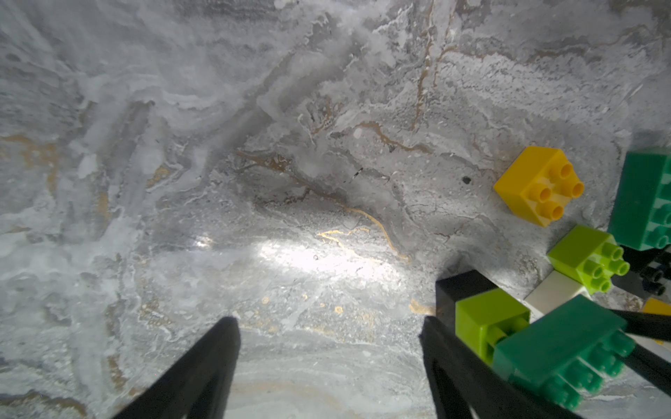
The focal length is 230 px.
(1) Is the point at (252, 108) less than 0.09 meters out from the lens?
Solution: no
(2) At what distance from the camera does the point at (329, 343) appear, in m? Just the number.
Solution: 0.154
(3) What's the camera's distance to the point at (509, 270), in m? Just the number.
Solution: 0.172
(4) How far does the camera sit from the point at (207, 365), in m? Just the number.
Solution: 0.075
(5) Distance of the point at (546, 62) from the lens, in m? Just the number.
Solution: 0.136
